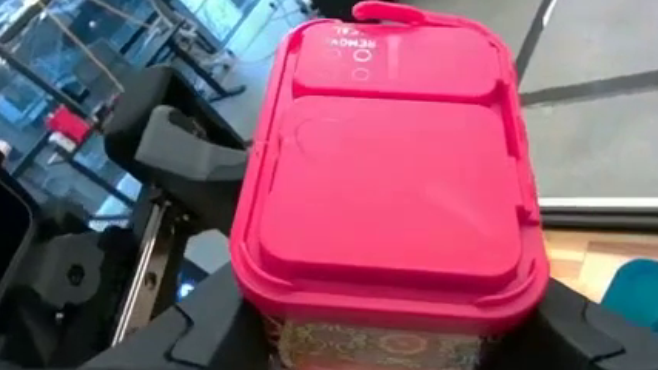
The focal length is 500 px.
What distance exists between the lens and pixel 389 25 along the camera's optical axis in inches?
3.88

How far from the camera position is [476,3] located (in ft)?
9.20

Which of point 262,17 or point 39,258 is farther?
point 262,17

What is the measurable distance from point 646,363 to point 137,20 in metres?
4.75

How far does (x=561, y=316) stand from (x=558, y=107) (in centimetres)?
202.3

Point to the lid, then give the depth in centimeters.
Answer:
(386,171), 8.0 centimeters

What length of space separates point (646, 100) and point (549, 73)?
1.535 feet

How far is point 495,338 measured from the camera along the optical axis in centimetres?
7.6

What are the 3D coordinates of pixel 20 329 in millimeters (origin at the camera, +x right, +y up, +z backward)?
(-90, -42, -146)

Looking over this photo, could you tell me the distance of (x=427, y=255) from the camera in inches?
2.81

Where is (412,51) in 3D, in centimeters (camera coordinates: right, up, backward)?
(1.5, 2.5, -9.4)

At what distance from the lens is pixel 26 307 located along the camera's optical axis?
14.8cm

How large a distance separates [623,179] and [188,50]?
3819 millimetres

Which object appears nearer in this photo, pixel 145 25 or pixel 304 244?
pixel 304 244

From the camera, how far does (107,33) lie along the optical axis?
4190mm

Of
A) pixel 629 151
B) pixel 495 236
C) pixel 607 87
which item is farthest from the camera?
pixel 607 87

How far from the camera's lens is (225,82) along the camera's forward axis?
15.140 feet

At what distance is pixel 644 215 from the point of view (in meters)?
0.47
